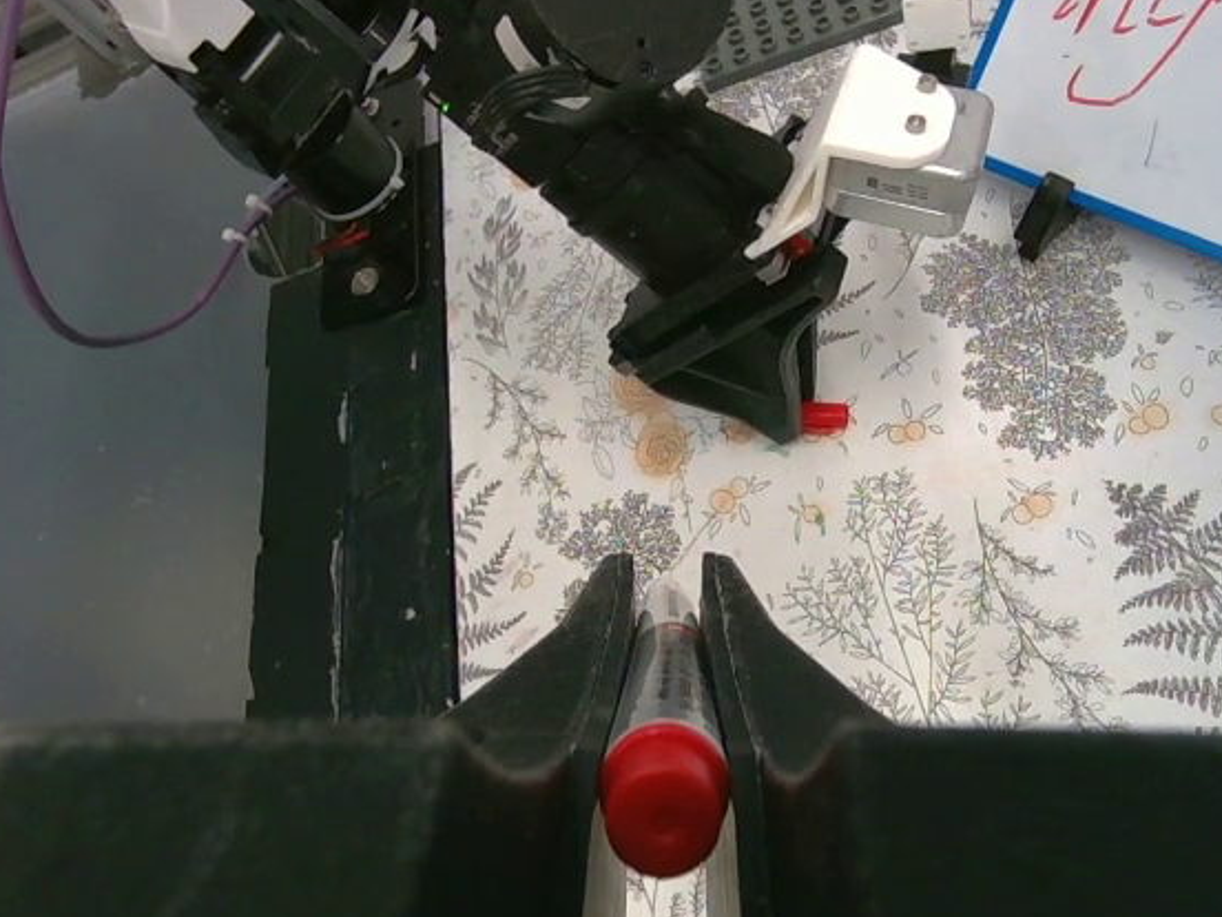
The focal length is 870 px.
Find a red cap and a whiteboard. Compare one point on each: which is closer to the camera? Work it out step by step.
Red cap: pixel (667, 774), depth ≈ 6.8 cm
Whiteboard: pixel (1183, 65), depth ≈ 34.4 cm
Depths: 6.8 < 34.4
Closer: red cap
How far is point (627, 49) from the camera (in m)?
0.21
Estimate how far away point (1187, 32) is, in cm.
34.1
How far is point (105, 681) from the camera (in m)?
0.48
